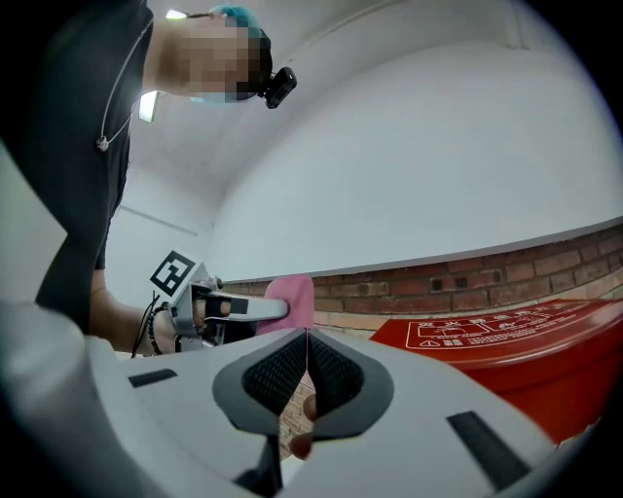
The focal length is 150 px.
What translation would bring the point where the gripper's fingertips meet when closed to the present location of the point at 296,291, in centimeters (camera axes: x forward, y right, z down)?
(9.8, -1.2, 0.1)

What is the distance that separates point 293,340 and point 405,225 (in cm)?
38.9

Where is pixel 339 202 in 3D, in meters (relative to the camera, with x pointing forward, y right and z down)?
(0.520, 0.107, -0.184)

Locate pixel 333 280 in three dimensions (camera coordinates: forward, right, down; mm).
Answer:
(609, 98, 116)

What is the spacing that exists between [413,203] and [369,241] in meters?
0.16

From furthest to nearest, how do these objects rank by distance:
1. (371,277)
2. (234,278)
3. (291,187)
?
(234,278) → (291,187) → (371,277)

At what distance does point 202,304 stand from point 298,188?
2.346ft

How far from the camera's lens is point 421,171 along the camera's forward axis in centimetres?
34.6

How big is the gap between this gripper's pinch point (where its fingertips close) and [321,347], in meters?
0.03

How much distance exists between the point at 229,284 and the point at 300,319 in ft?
4.77

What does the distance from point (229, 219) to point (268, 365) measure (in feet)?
5.66

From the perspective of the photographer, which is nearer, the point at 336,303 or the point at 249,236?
the point at 336,303

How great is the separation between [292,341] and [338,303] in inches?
19.92

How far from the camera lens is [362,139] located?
53.8cm

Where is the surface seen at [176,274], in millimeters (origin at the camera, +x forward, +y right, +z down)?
(143, -161, 26)

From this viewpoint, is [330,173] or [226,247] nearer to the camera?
[330,173]

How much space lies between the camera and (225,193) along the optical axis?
2250 millimetres

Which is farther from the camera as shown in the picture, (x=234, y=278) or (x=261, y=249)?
(x=234, y=278)

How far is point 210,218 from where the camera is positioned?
204.8cm

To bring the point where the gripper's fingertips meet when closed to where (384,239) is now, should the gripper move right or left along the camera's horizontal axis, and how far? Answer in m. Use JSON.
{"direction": "right", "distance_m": 0.210}

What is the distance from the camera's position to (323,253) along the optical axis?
50.2 cm

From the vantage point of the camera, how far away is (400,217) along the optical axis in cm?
36.0

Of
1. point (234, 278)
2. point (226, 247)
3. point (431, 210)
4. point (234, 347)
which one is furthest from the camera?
point (226, 247)

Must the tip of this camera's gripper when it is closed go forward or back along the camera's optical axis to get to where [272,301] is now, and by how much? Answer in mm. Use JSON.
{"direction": "forward", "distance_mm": 77}

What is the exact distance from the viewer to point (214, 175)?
7.062 ft

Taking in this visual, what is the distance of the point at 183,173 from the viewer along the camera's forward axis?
181.0cm

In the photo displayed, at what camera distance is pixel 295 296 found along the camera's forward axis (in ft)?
0.66
